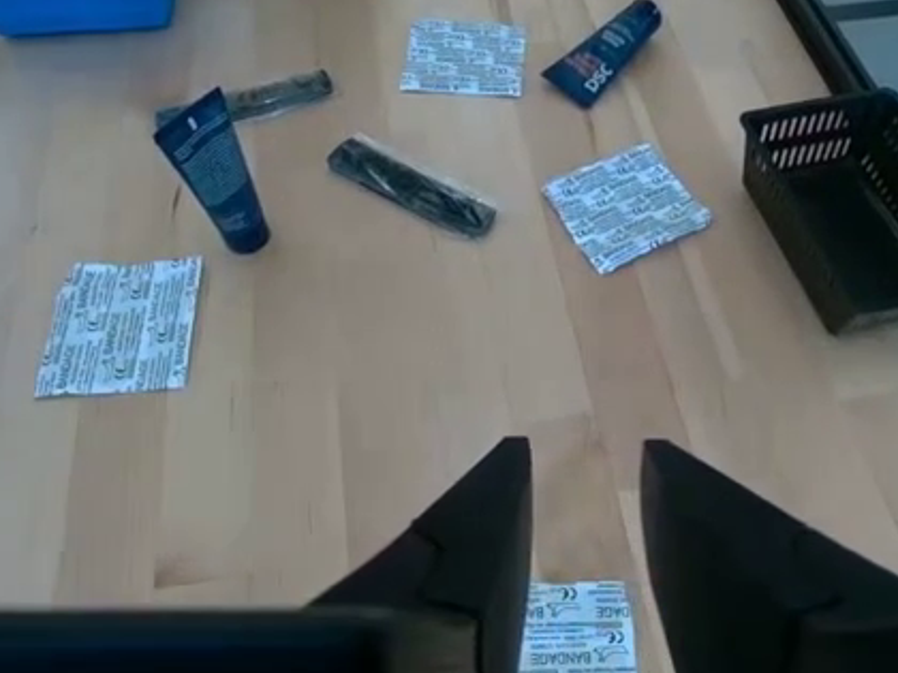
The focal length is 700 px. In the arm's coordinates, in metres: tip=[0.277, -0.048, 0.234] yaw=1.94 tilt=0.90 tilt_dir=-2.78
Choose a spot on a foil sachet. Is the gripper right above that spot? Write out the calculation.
Foil sachet: pixel (574, 671)
Where the gripper would land: (542, 668)
Gap right in the image ~ 0.015 m
Gap up in the image ~ -0.001 m
Image right, in the arm's axes = (cos(yaw), sin(yaw)) = (cos(1.94), sin(1.94)) = (-0.361, 0.933)
Image up, in the arm's axes = (-sin(yaw), cos(yaw)) = (-0.933, -0.361)
Move = gap right * image right + gap up * image up = 0.015 * (-0.361, 0.933) + (-0.001) * (-0.933, -0.361) = (-0.004, 0.014) m
Goal = tip + move = (0.277, -0.048) + (-0.004, 0.014) = (0.273, -0.034) m
Length of the move = sqrt((-0.004)**2 + 0.014**2) = 0.015 m
Lined up (within 0.02 m)? 0.015 < 0.02, so yes
